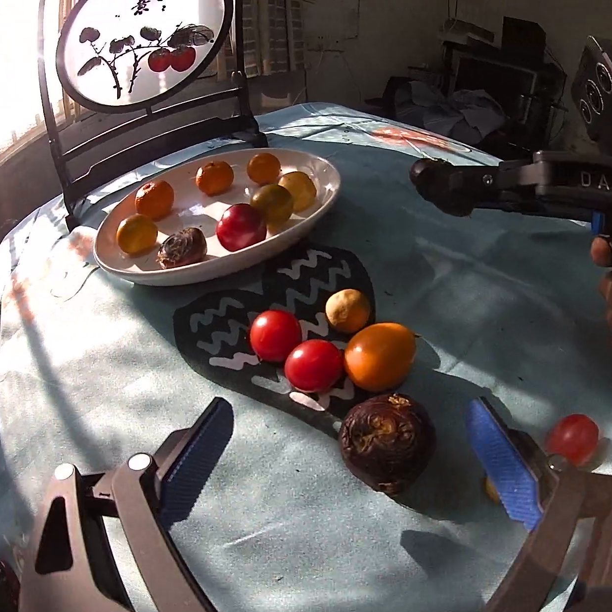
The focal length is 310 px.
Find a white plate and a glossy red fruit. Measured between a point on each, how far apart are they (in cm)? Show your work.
White plate: pixel (192, 210), depth ~ 29.1 cm
Glossy red fruit: pixel (313, 365), depth ~ 15.3 cm
Difference across the image ~ 20.7 cm
Depth difference = 29.1 - 15.3 = 13.8 cm
Straight-line distance = sqrt(difference across the image**2 + depth difference**2) = sqrt(20.7**2 + 13.8**2) = 24.9 cm
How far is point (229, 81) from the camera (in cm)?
82.8
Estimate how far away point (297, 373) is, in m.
0.153
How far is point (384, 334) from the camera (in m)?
0.154
